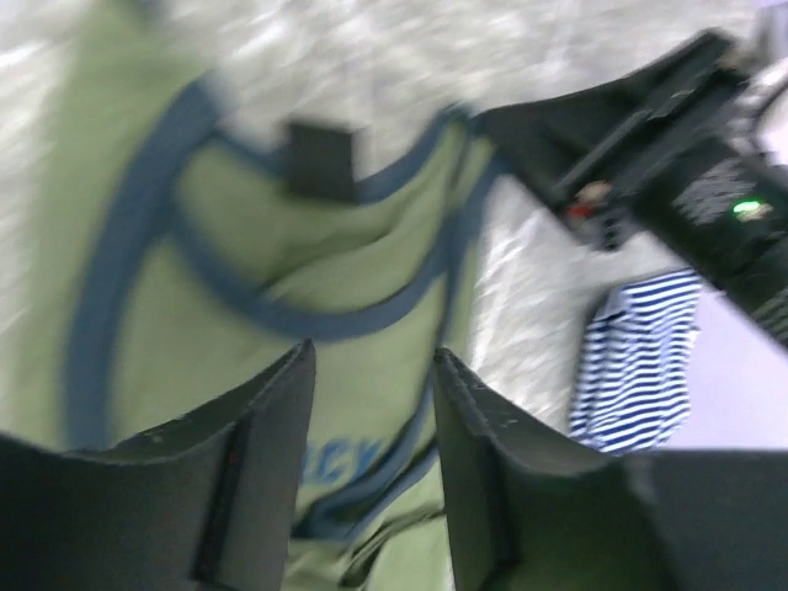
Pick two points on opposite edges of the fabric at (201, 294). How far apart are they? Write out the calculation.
Real size ≈ 24.9 cm
Endpoints: (31, 272), (468, 330)
Size in pixels = √((468 - 31)² + (330 - 272)²) = 441 px
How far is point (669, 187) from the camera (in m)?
0.222
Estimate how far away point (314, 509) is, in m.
0.282
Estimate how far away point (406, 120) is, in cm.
27.4
